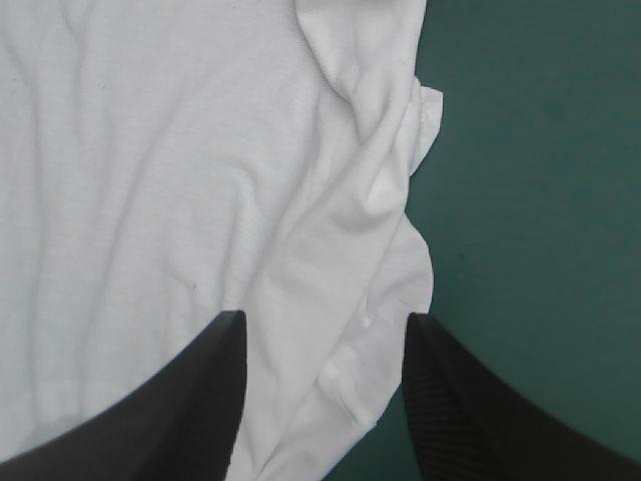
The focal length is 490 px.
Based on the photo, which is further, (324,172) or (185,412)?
(324,172)

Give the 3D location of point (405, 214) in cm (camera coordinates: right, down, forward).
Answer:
(5.4, -0.1, 31.3)

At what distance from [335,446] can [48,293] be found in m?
0.219

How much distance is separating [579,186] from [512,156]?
0.138 feet

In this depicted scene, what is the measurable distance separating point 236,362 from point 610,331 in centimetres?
26.2

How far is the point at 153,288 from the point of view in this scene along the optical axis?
33.4 centimetres

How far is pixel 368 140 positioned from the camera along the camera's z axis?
308 millimetres

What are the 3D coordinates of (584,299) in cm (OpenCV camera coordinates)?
(15.5, 4.8, 29.3)

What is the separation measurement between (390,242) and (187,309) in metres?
0.141

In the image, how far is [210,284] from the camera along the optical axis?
32.8cm

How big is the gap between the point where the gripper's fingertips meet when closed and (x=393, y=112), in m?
0.203

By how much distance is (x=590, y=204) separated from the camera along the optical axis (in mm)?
295

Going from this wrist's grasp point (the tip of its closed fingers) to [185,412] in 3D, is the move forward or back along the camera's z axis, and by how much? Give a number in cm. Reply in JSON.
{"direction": "back", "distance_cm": 4.6}

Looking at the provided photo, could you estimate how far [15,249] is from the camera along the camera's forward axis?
35.1 centimetres

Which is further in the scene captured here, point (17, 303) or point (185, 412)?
point (17, 303)

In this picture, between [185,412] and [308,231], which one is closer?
[185,412]

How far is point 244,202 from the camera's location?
32.9 cm

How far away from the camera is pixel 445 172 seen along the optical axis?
31.0 cm

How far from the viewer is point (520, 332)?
0.976 feet

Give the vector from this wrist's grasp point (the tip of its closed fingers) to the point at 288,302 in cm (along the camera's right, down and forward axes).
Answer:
(-2.1, 2.3, 19.6)

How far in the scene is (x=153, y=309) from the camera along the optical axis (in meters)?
0.333

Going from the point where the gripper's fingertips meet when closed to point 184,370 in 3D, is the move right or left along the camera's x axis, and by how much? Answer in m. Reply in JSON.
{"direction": "left", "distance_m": 0.025}

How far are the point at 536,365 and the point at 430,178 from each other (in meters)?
0.127

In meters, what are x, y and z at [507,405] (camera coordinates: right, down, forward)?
(0.030, 0.030, 0.080)

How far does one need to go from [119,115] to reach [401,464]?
29.3 centimetres
